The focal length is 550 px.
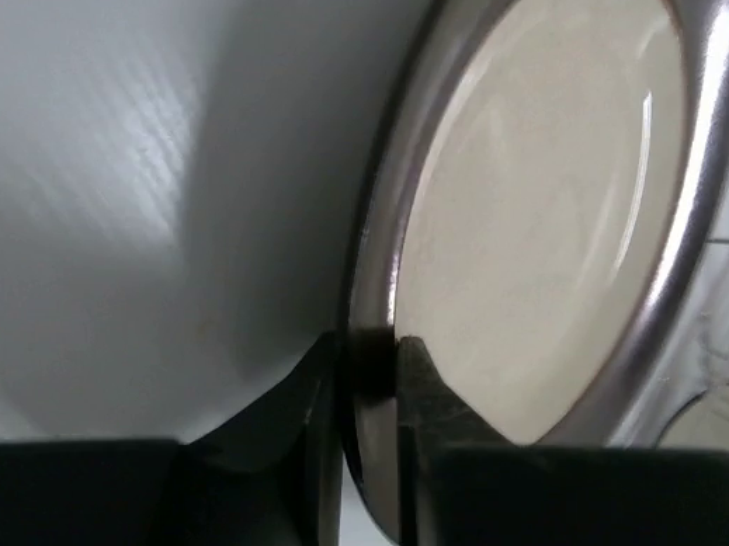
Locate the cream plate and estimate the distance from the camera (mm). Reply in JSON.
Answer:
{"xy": [555, 192], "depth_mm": 190}

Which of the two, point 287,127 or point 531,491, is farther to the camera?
point 287,127

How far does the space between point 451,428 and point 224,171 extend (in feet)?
0.238

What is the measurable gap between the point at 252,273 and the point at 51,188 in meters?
0.045

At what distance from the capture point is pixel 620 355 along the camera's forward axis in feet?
0.833

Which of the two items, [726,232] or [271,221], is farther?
[726,232]

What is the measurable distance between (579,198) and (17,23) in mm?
175

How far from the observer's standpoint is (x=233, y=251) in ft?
0.412

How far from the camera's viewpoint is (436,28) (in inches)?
5.04

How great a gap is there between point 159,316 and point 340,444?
0.162 ft

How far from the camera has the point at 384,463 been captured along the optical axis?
14.1cm

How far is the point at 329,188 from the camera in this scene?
0.137 metres

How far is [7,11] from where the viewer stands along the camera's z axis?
3.52 inches

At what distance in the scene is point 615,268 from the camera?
23.6 cm

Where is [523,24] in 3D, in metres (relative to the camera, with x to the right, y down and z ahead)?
(0.044, -0.069, 0.151)

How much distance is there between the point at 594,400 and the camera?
253 mm

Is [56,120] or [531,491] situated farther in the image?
[56,120]

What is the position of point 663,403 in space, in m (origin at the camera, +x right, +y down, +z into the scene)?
(0.207, 0.090, 0.367)
